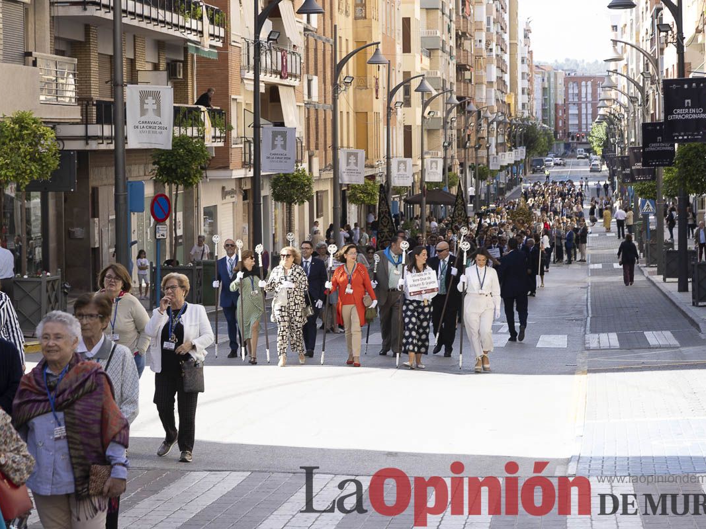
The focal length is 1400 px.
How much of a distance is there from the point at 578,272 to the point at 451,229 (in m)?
4.94

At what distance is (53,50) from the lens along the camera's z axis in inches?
1222

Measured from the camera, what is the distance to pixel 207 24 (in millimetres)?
40116

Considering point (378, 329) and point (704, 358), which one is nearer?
point (704, 358)

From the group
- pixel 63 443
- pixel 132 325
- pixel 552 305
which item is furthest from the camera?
pixel 552 305

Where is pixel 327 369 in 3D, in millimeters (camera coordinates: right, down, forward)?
(-339, 1387, 18412)

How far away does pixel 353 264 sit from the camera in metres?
18.8

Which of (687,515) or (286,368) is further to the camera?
(286,368)

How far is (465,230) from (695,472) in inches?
542

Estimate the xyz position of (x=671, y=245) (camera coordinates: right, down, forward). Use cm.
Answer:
(956, -57, 4186)

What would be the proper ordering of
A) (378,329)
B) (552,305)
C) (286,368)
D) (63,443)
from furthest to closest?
(552,305) > (378,329) > (286,368) > (63,443)

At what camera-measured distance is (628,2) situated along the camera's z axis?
2767 centimetres

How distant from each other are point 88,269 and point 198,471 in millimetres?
22962

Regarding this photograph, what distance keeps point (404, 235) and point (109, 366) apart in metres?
19.3

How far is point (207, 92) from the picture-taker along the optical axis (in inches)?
1655

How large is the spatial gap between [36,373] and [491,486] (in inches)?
180

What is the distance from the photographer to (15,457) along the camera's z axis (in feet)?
19.9

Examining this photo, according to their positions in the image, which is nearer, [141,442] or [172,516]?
[172,516]

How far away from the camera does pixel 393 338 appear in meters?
20.0

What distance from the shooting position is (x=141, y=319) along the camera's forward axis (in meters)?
11.4

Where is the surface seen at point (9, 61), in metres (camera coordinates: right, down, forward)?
(-6.94, -4.10, 28.38)

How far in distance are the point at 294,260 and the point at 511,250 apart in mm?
6588

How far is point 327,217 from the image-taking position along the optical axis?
64331mm
